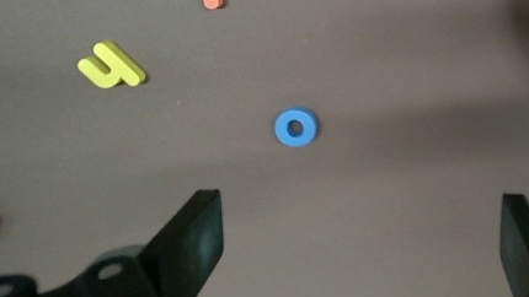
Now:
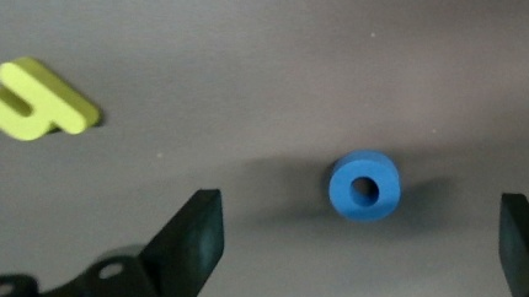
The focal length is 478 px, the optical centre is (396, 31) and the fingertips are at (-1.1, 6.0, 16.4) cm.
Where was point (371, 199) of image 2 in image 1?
[299, 133]
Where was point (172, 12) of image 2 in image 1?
[194, 21]
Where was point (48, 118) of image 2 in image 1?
[118, 76]
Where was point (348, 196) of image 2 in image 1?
[285, 131]
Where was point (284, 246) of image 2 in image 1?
[247, 159]
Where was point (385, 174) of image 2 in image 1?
[307, 119]
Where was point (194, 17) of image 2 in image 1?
[207, 25]
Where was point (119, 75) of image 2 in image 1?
[160, 54]
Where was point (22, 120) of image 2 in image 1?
[104, 76]
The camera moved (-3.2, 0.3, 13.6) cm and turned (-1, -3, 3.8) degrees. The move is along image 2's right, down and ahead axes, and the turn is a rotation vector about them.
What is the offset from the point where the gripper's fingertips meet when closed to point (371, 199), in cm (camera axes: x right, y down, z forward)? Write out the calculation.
Same point in image 1: (299, 133)
Lens distortion: small
Corrected for the turn = (299, 133) rotated by (1, 3, -3.8) degrees = (332, 129)
Shift in y = 129 − 199 = -70 px
Pixels from centre = 129 − 31 = 98 px
Depth = (focal length × move down − pixels from centre × move ahead) ÷ shift = (478 × 0.3 − 98 × 13.6) ÷ (-70) = (143.4 − 1332.8) ÷ (-70) = -1189.4 ÷ (-70) = 17.0 cm
Right of the camera = (x − centre x) × depth ÷ focal length = (371 − 396) × 17.0 ÷ 478 = -0.9 cm
Down from the camera = (y − centre y) × depth ÷ focal length = (199 − 31) × 17.0 ÷ 478 = 6.0 cm
Offset = (right, down, depth) − fingertips = (-0.9, 6.0, 17.0) − (-1.1, 6.0, 16.4) = (0.2, 0.0, 0.6) cm
Is that point where the fingertips would close? maybe
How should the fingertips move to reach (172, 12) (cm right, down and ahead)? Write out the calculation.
Same point in image 1: (194, 21)
Lens distortion: small
Corrected for the turn = (194, 21) rotated by (1, 3, -3.8) degrees = (222, 25)
Shift in x = 222 − 172 = 50 px
Pixels from centre = 222 − 396 = -174 px
Depth = (focal length × move right − pixels from centre × move ahead) ÷ shift = (478 × (-3.2) − (-174) × 13.6) ÷ 50 = (-1529.6 − (-2366.4)) ÷ 50 = 836.8 ÷ 50 = 16.7 cm
Right of the camera = (x − centre x) × depth ÷ focal length = (172 − 396) × 16.7 ÷ 478 = -7.8 cm
Down from the camera = (y − centre y) × depth ÷ focal length = (12 − 31) × 16.7 ÷ 478 = -0.7 cm
Offset = (right, down, depth) − fingertips = (-7.8, -0.7, 16.7) − (-1.1, 6.0, 16.4) = (-6.7, -6.7, 0.3) cm
Is that point where the fingertips would close? no
